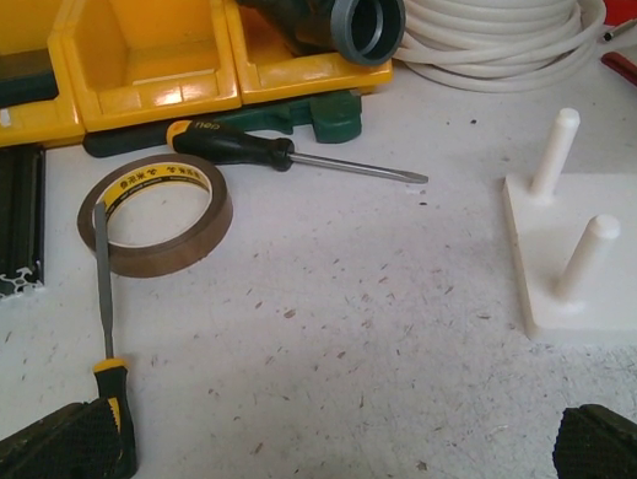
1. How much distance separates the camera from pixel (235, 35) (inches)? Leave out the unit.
14.3
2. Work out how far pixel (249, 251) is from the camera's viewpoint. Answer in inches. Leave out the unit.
12.4
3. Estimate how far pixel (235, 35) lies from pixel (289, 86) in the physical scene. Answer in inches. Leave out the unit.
2.1
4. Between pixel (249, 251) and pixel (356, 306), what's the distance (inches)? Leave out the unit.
3.2
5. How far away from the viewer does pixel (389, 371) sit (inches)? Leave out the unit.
9.8
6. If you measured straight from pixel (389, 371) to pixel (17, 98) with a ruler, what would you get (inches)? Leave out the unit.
14.0
